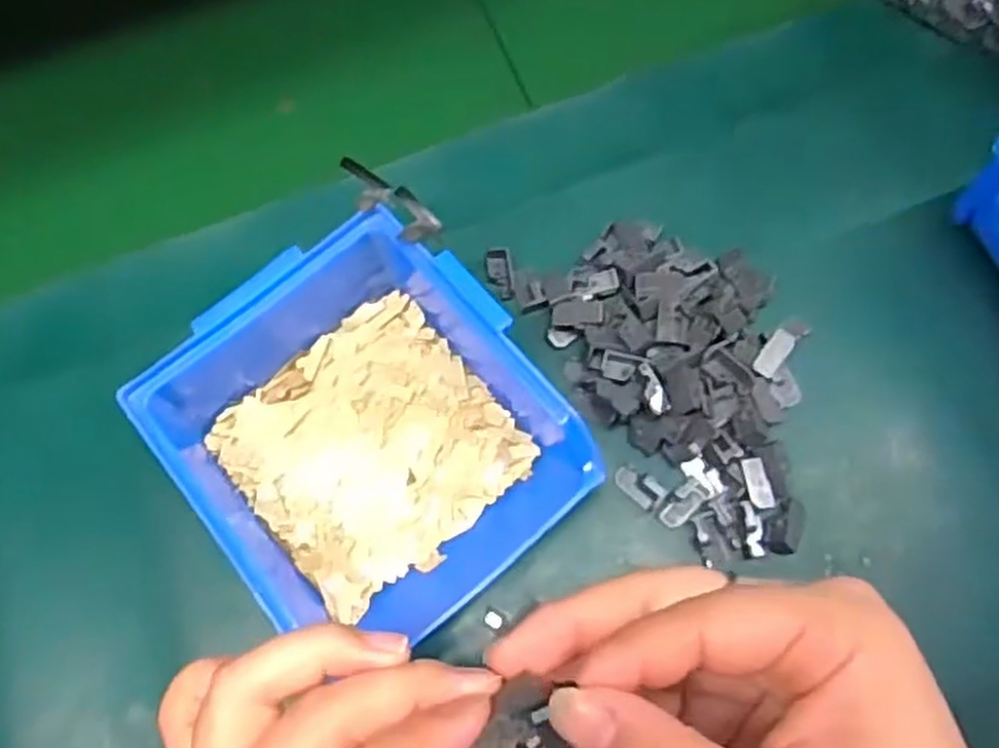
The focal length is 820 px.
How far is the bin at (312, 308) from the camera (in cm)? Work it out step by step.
Endpoints: (253, 276), (480, 593)
Physical size ≈ 15.0 cm
Size in the image = √((480 − 253)² + (593 − 276)²) = 390 px
Depth = focal length × physical size ÷ size in the image = 820 × 15.0 ÷ 390 = 31.5 cm
